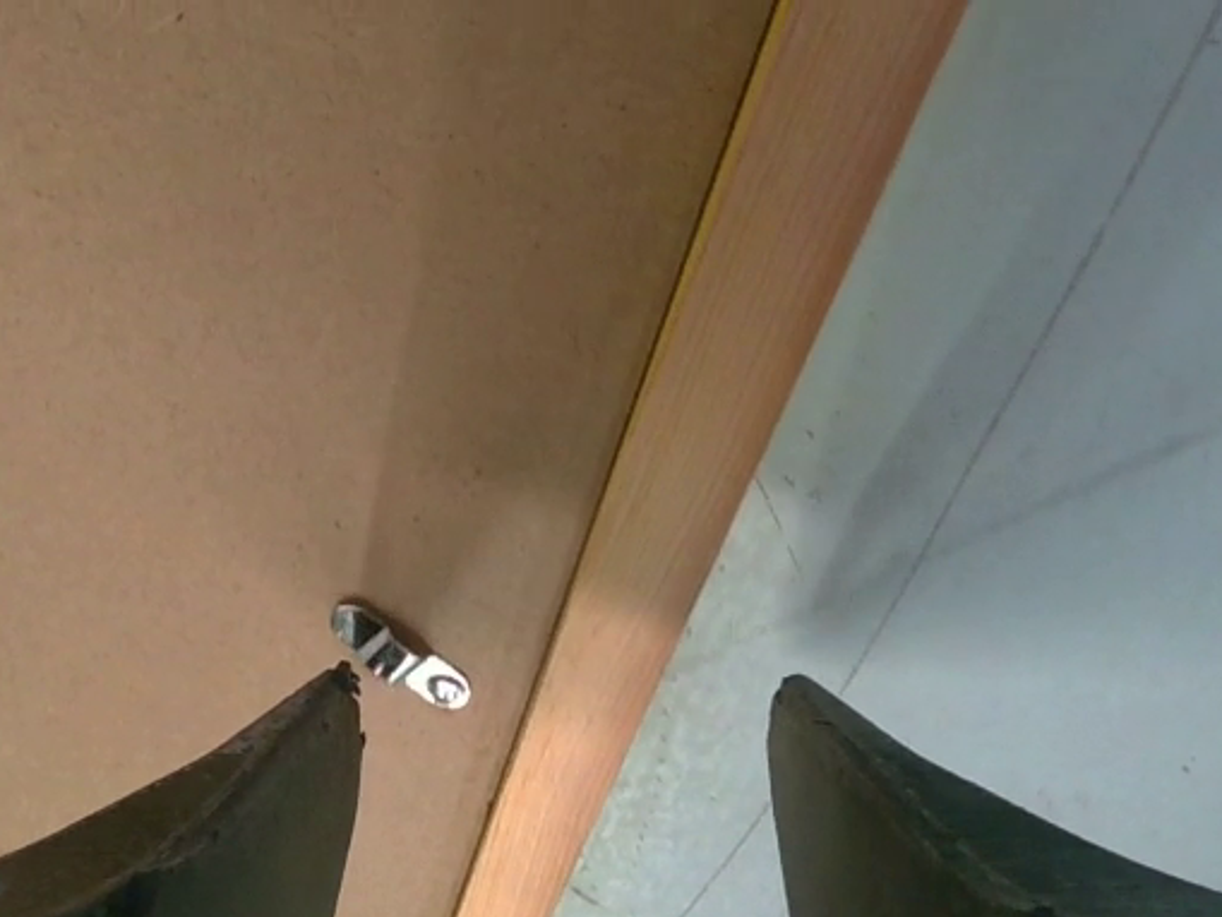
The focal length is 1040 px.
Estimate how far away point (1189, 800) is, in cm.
16.4
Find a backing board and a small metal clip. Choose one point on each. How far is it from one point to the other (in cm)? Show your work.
Backing board: pixel (75, 313), depth: about 13.0 cm
Small metal clip: pixel (404, 656), depth: about 15.2 cm
Difference across the image: about 5.9 cm
Depth difference = 15.2 - 13.0 = 2.2 cm
Total distance = sqrt(difference across the image^2 + depth difference^2) = sqrt(5.9^2 + 2.2^2) = 6.3 cm
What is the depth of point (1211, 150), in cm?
11.0
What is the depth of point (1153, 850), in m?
0.171
